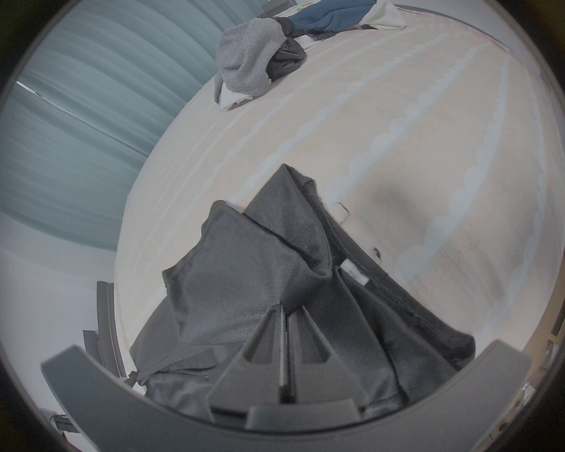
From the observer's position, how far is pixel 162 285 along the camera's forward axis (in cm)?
22.0

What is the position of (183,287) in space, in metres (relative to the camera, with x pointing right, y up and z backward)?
(-0.119, -0.073, -0.157)

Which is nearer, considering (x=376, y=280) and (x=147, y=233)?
(x=376, y=280)

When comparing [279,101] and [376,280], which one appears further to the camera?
[279,101]

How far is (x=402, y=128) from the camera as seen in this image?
0.099 meters

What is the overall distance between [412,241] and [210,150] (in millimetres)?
304

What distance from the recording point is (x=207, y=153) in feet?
0.808

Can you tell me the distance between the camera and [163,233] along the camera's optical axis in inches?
10.22

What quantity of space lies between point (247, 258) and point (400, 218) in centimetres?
11.8

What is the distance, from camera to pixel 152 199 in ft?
1.249

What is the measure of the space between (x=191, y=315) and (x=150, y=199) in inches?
17.86

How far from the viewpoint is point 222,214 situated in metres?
0.151

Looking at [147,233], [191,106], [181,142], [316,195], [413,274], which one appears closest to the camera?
[413,274]

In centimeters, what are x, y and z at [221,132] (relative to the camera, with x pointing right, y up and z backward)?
(-11.3, 17.5, -24.5)

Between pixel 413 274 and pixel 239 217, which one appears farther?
pixel 239 217

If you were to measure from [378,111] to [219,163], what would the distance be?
0.214 metres

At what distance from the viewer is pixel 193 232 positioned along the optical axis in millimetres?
195

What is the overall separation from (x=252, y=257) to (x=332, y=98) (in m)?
0.195

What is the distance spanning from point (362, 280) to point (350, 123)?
0.141 meters

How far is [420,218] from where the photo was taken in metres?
0.081

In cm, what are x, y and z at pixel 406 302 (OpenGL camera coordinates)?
(7.7, -4.7, -7.2)

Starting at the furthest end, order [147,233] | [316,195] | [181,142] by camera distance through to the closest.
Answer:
1. [181,142]
2. [147,233]
3. [316,195]

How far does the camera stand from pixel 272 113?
18.6 cm
